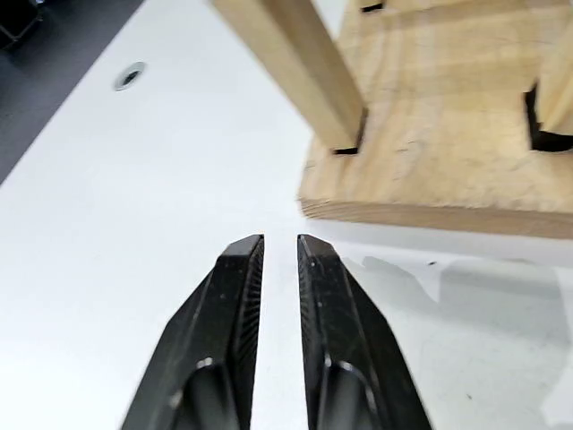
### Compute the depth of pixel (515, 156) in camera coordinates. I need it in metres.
The estimated depth of pixel (515, 156) from the camera is 0.112 metres.

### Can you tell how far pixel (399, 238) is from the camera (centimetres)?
Pixel (399, 238) appears at a camera distance of 14.4 centimetres.

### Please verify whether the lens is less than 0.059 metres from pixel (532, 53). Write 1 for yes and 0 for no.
0

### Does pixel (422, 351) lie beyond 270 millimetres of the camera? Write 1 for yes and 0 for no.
0

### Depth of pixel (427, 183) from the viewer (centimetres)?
Pixel (427, 183) lies at roughly 12.5 centimetres from the camera.

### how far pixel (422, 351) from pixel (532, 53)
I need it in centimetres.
Pixel (422, 351) and pixel (532, 53) are 15.4 centimetres apart.

